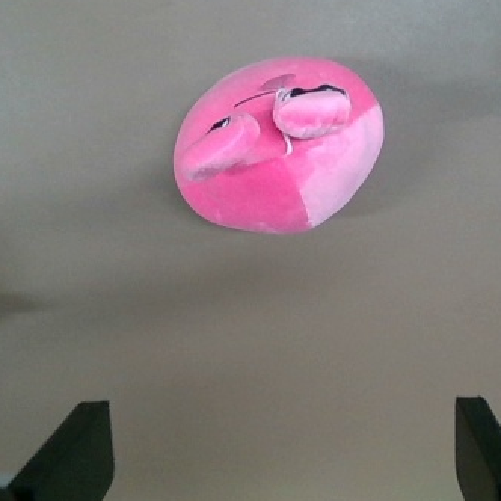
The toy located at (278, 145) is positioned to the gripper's left.
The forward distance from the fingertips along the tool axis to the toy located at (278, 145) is 280 millimetres.
